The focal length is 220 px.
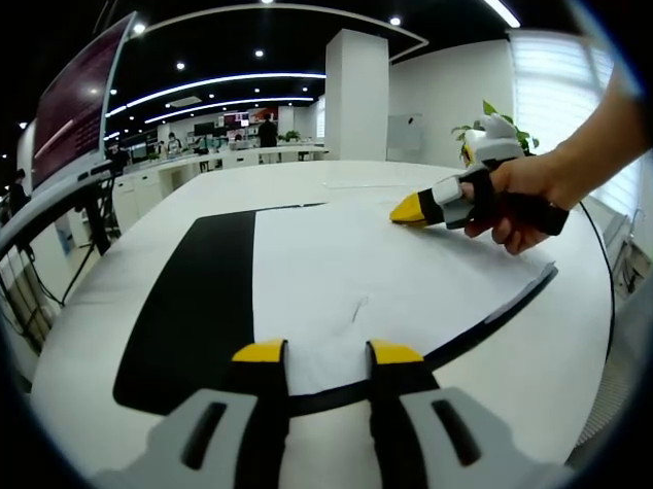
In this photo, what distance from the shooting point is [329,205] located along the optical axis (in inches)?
13.72

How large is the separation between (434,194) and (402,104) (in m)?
3.887

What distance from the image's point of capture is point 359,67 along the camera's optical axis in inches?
84.11

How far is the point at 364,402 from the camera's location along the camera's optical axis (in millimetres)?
89

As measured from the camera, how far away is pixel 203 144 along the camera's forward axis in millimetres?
4336

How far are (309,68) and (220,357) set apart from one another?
5.576 meters

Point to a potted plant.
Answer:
(488, 109)

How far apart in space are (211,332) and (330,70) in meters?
3.455

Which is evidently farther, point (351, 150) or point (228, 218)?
point (351, 150)

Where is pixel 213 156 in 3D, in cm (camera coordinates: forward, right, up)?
(208.4, -128.3, 99.3)

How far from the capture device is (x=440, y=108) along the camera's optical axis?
2341mm

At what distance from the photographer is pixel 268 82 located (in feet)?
15.319

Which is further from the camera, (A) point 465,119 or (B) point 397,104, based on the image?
(B) point 397,104

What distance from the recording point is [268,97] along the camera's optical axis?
5345 millimetres

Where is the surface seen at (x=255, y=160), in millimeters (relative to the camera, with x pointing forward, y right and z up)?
(2062, -737, 881)

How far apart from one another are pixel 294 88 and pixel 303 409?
709.4cm

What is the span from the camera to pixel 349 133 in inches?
100.44

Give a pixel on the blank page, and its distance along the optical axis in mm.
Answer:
(336, 338), 125 mm
